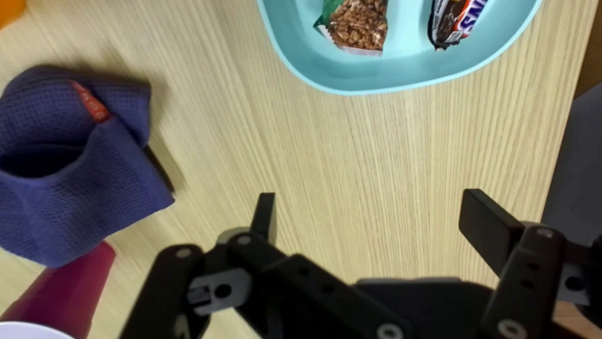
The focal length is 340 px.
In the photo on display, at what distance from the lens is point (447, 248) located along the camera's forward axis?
435mm

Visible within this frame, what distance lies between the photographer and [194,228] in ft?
1.36

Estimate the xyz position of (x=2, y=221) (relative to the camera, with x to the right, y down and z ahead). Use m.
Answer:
(-0.289, 0.054, 0.330)

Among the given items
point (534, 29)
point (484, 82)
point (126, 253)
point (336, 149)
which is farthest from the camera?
point (126, 253)

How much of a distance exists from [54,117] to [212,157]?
133mm

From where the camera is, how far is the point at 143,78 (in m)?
0.29

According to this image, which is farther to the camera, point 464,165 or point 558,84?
point 464,165

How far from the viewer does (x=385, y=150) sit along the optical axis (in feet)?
1.11

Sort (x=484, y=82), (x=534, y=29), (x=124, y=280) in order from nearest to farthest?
(x=534, y=29)
(x=484, y=82)
(x=124, y=280)

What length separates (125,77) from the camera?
11.59 inches

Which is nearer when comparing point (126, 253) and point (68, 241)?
point (68, 241)

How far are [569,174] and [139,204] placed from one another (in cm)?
72.7

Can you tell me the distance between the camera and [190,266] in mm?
99

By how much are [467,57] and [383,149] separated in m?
0.11

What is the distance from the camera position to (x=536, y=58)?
0.920ft

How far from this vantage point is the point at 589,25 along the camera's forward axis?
26.4 centimetres

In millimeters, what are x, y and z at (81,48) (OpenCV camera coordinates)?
(-182, -95, 280)

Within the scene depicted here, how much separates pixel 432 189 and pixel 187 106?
10.41 inches

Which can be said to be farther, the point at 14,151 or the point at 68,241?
the point at 68,241

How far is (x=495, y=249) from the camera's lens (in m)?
0.13

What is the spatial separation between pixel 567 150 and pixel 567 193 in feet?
0.32

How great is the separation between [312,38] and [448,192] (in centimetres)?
22.4

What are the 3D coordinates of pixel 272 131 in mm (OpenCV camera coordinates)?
(-30, -33, 327)
